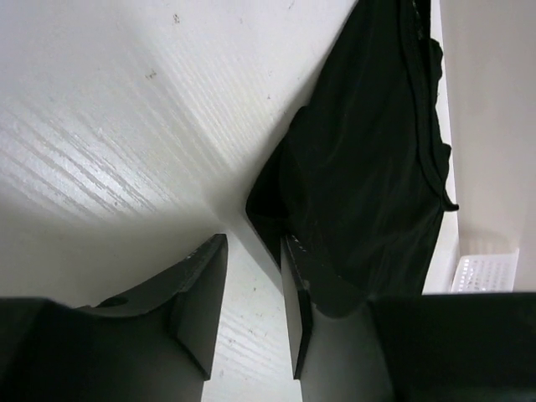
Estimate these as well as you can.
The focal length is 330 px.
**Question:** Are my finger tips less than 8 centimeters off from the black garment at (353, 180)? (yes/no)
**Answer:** no

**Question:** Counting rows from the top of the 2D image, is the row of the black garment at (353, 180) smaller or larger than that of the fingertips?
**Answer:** smaller

